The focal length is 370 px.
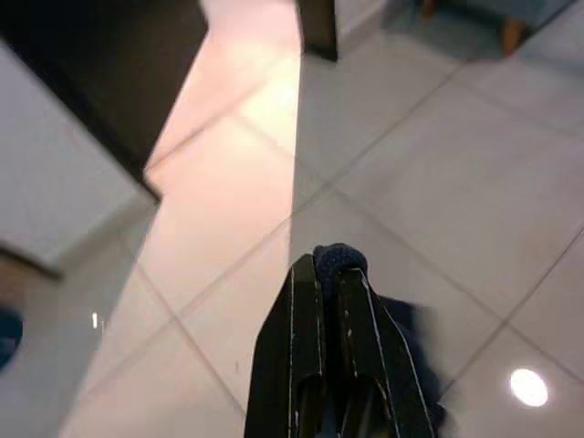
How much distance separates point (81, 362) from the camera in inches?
35.95

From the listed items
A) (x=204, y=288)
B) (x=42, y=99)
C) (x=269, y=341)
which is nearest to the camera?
(x=269, y=341)

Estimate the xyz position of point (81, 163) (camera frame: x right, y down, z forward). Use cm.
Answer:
(-47.8, -12.1, 82.3)

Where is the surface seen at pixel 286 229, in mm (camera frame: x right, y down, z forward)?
(-23, 31, 1003)

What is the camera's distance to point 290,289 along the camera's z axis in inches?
3.27

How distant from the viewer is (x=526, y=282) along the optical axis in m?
0.852

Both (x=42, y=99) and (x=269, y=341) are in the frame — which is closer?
(x=269, y=341)

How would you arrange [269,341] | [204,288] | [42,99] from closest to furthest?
[269,341], [42,99], [204,288]

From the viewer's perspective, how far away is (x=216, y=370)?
86.2 cm

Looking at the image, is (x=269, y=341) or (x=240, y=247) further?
(x=240, y=247)

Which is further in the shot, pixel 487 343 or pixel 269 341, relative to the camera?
pixel 487 343

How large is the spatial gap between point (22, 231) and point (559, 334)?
1.200m

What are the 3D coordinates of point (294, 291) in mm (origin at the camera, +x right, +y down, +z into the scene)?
(0, 16, 81)

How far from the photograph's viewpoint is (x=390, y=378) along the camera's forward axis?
6.6 centimetres

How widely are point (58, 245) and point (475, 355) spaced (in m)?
0.992

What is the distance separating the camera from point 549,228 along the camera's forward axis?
0.893 meters

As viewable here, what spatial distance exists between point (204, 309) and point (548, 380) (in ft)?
2.577

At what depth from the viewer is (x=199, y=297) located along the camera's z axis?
954mm

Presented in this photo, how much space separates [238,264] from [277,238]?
4.88 inches

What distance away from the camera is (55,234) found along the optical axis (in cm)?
85.9

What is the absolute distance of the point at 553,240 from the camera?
0.880m

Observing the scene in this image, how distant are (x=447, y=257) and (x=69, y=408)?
965 mm

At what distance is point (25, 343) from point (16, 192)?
44.3 cm
